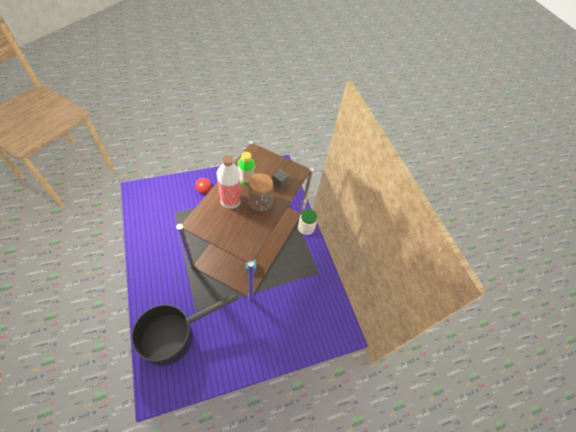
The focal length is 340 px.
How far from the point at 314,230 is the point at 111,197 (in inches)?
57.20

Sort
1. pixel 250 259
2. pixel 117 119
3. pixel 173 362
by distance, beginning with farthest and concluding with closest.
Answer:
pixel 117 119, pixel 173 362, pixel 250 259

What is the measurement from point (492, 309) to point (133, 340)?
6.275 feet

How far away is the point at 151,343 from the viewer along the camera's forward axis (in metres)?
1.106

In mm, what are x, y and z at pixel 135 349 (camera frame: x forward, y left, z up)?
(1007, 452, -396)

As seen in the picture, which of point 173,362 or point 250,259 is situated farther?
point 173,362

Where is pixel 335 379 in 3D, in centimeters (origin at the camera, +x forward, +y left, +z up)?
(168.7, -23.4, -81.1)

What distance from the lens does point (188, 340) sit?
106.0 centimetres

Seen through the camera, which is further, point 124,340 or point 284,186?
point 124,340

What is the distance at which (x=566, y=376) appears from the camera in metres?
1.795

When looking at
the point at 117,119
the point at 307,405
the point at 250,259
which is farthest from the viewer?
the point at 117,119

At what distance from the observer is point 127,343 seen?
1690 mm

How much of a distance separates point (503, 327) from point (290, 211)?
1449 mm

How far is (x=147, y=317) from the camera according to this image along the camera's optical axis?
43.40 inches

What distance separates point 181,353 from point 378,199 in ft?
2.908

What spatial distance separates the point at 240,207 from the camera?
1085 millimetres

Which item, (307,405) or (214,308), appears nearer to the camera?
(214,308)

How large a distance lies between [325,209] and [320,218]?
4.50 inches

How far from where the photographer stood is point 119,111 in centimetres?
258.2

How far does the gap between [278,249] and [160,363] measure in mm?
560

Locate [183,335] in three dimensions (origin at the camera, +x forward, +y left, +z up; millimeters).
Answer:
(1128, 348, -396)

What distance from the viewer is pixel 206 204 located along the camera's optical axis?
1.079 m

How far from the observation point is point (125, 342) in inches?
66.63
